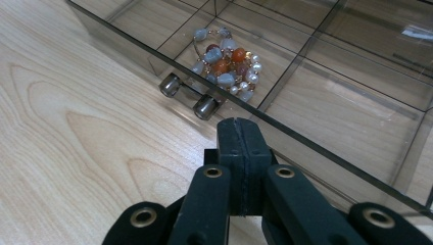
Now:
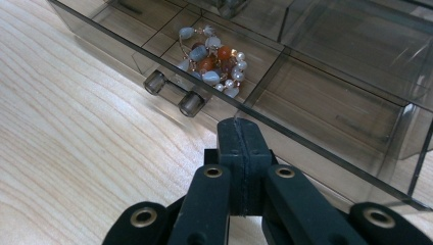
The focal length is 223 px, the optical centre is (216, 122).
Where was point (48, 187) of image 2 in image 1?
[139, 108]
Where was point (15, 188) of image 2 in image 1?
[111, 108]
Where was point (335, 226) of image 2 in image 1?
on the gripper
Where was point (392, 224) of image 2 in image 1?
on the gripper
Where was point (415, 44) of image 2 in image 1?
out of view
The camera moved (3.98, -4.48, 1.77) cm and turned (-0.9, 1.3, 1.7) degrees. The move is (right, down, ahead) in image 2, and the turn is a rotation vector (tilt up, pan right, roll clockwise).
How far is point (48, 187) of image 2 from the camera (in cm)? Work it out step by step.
Same point in image 1: (139, 108)
Lens distortion: small
Without the rotation = (139, 108) rotated by (0.9, -1.3, -1.7) degrees = (133, 107)
Parallax in x = 133 - 48 = 85 px
Pixels from centre = 133 - 216 = -83 px
Depth = (focal length * move right - pixels from centre * move ahead) / parallax = (223 * 3.98 - (-83) * 1.77) / 85 = (887.54 - (-146.91)) / 85 = 1034.45 / 85 = 12.2 cm
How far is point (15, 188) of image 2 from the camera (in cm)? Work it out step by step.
Same point in image 1: (111, 108)
Lens distortion: small
Without the rotation = (111, 108) rotated by (0.9, -1.3, -1.7) degrees = (104, 108)
Parallax in x = 104 - 15 = 89 px
Pixels from centre = 104 - 216 = -112 px
Depth = (focal length * move right - pixels from centre * move ahead) / parallax = (223 * 3.98 - (-112) * 1.77) / 89 = (887.54 - (-198.24)) / 89 = 1085.78 / 89 = 12.2 cm
